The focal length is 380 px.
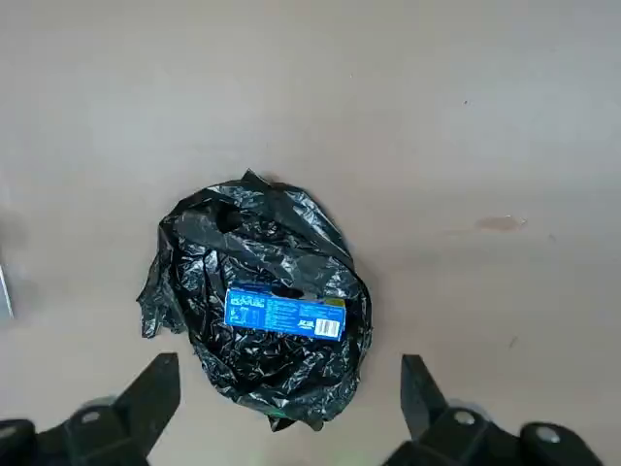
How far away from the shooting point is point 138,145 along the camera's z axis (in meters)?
0.565

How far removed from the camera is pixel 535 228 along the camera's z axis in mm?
590

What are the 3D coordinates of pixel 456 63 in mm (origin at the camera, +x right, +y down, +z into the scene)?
(209, -253, 541)

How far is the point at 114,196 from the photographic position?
581 mm

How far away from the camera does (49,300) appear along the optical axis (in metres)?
0.616

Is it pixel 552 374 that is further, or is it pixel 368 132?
pixel 552 374

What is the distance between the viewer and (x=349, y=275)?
1.724 ft

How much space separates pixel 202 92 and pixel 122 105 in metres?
0.121

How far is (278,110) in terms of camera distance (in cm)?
55.5

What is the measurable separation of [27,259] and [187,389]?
337 millimetres

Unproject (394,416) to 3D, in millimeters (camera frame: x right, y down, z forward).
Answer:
(145, 312, 659)

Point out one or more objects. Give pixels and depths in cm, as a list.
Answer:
- bag (262, 262): 50.9 cm

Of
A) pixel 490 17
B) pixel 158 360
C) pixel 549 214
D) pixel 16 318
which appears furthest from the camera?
pixel 16 318

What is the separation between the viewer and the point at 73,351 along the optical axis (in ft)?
2.085

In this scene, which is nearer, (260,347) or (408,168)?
(408,168)

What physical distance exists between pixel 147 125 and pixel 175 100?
0.056 metres

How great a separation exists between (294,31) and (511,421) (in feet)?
2.417

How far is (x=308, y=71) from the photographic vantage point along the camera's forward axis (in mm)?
544
